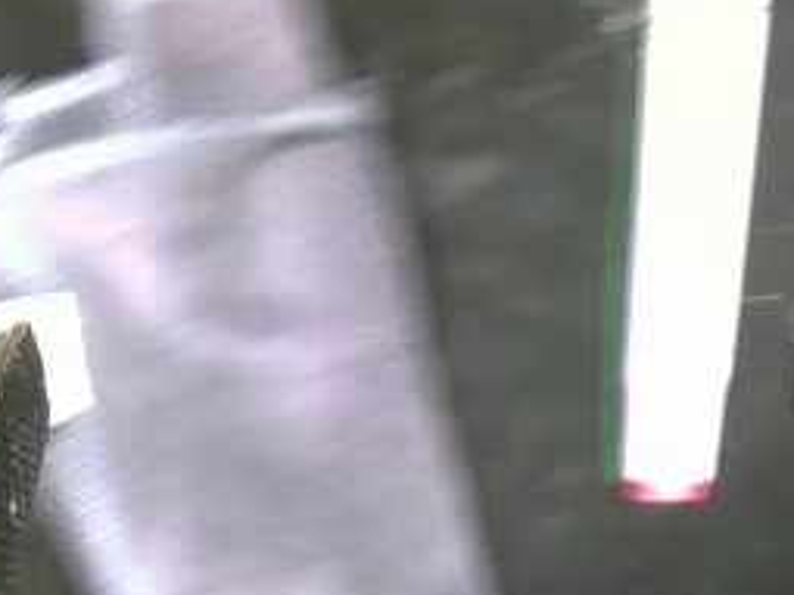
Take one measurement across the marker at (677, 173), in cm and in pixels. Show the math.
True size ≈ 3.2 cm
Opposite edges: (631, 169), (755, 180)
Size in pixels = √((755 - 631)² + (180 - 169)²) = 124 px
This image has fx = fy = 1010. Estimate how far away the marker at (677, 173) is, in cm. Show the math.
Distance from the camera = focal length × true size / size in pixels = 1010 × 3.2 / 124 = 26.1 cm
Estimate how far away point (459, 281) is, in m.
0.245
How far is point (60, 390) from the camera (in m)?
0.218
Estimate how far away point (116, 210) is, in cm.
20.9
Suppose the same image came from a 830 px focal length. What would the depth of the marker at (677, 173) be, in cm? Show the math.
Distance from the camera = focal length × true size / size in pixels = 830 × 3.2 / 124 = 21.4 cm
